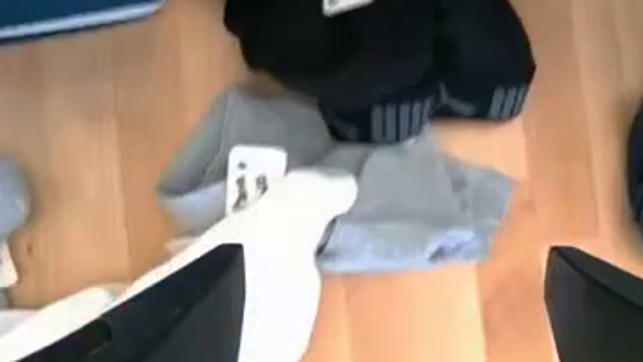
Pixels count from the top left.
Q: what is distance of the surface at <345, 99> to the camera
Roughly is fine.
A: The surface at <345, 99> sits about 36 centimeters away.
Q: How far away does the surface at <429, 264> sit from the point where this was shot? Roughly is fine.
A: The depth is 42 centimeters.
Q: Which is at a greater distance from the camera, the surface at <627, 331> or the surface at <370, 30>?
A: Farther: the surface at <370, 30>
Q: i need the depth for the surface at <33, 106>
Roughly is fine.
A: Roughly 43 centimeters.
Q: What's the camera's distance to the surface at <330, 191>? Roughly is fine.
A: Roughly 39 centimeters.
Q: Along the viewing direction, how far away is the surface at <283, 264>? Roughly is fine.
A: Depth: 37 centimeters.
